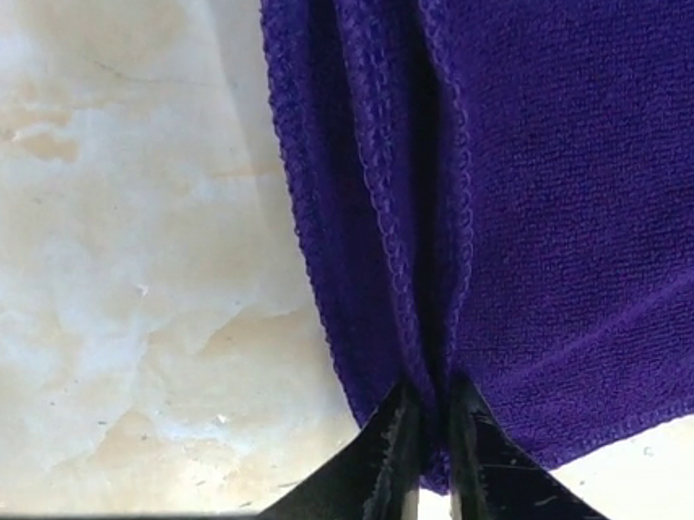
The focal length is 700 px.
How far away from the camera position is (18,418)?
13.8 centimetres

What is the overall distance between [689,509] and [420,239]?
0.132m

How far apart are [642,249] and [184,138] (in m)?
0.091

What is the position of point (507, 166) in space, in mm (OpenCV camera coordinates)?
(30, -17, 130)

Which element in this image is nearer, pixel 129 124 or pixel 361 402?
pixel 129 124

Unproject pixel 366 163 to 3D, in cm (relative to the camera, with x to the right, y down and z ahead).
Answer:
(0.4, -1.7, 12.3)

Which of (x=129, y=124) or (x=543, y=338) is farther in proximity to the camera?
(x=543, y=338)

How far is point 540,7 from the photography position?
12.0 centimetres

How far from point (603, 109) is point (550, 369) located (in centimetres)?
5.6

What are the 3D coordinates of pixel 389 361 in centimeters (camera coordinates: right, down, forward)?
(0.9, 2.0, 14.0)

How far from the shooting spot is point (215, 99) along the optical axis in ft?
0.394

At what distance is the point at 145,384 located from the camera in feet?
0.460

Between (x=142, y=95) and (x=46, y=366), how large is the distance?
5.4cm

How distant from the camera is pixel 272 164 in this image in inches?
4.98

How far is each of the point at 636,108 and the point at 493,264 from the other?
40mm

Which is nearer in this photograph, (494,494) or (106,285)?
(494,494)

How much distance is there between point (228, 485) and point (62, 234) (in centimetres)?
6.4

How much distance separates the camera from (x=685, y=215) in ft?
0.452

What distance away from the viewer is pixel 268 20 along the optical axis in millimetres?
112

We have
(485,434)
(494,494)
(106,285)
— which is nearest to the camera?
(494,494)

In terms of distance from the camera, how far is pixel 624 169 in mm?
133

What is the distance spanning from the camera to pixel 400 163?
0.125 m

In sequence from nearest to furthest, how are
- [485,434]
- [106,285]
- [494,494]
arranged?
[494,494], [485,434], [106,285]
